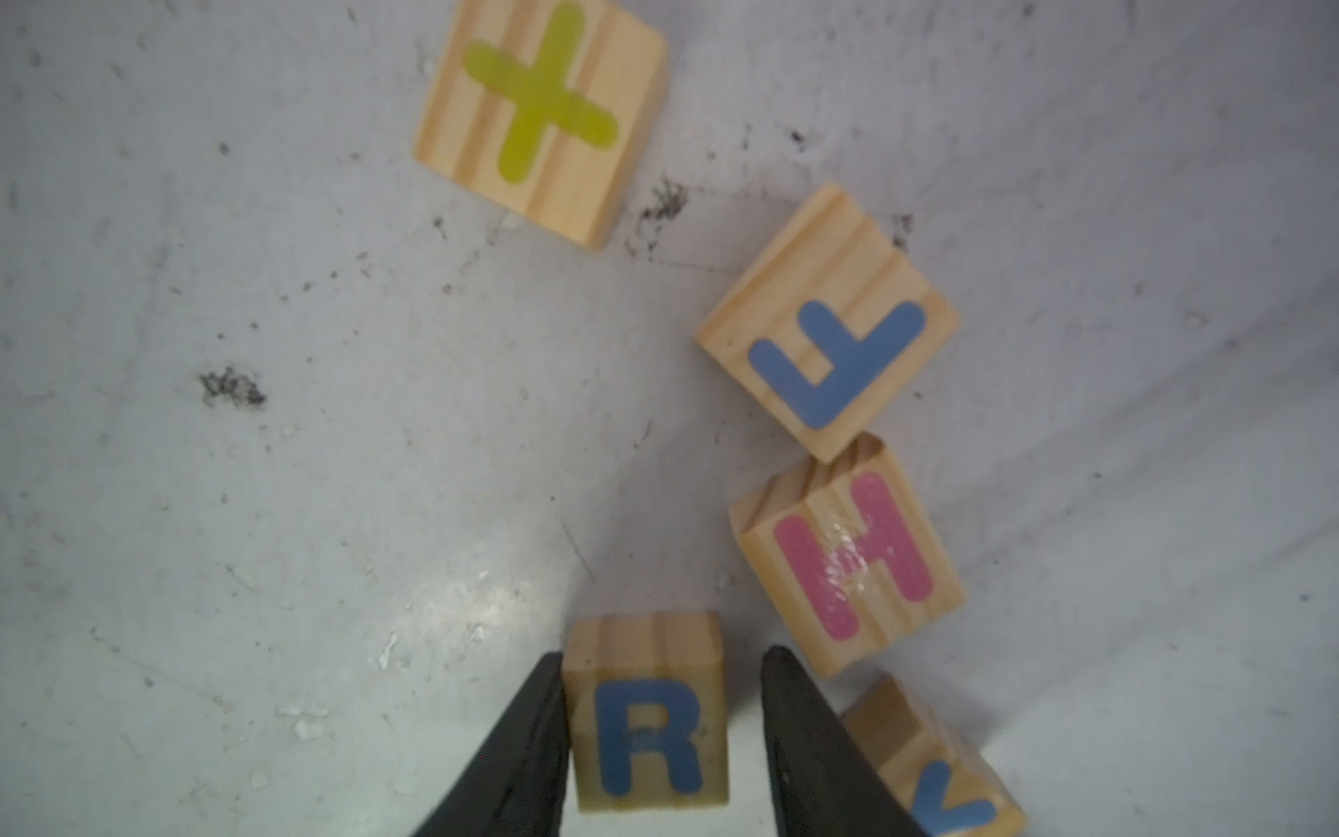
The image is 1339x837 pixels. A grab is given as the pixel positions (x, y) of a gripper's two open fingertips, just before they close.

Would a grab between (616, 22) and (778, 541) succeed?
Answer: No

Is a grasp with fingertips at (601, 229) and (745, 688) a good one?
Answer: No

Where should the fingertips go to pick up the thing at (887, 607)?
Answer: [[658, 471], [949, 409]]

